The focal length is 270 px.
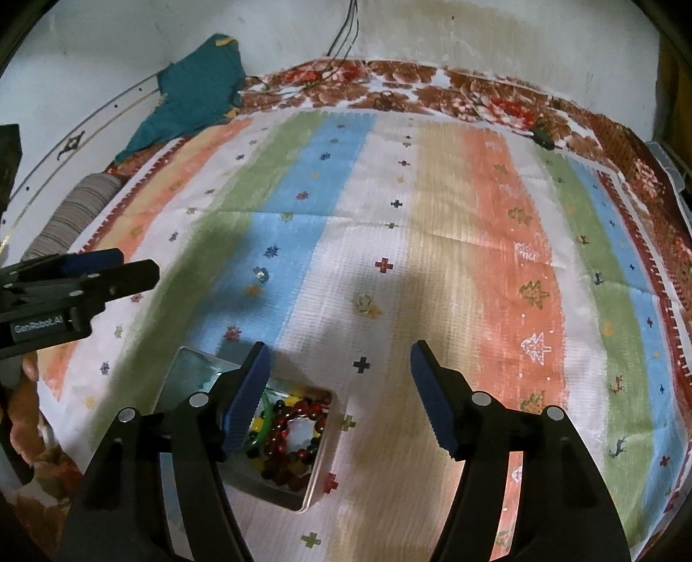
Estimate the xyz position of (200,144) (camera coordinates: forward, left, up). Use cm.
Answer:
(56.5, 38.4, 36.1)

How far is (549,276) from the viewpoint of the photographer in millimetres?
274

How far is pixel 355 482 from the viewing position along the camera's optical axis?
175 millimetres

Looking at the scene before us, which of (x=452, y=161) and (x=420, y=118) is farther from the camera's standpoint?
(x=420, y=118)

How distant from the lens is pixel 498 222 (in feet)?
1.07

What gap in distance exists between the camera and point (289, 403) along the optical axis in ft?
0.72

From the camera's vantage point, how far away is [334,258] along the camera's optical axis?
312 millimetres

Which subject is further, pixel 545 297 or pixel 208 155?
pixel 208 155

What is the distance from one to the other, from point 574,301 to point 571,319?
0.03m

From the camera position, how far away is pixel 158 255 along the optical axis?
0.35 metres

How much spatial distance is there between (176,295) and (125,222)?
1.026 ft

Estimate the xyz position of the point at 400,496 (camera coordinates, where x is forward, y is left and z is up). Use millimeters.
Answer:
(164, -45, -176)

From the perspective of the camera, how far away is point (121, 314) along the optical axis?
287 mm

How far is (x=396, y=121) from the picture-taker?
1.731 ft

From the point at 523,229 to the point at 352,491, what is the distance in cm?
38.1

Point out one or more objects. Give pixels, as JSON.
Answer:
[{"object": "dark red bead bracelet", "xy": [293, 438]}]

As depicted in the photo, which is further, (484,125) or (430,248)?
(484,125)

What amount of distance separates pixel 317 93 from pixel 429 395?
2.737 feet
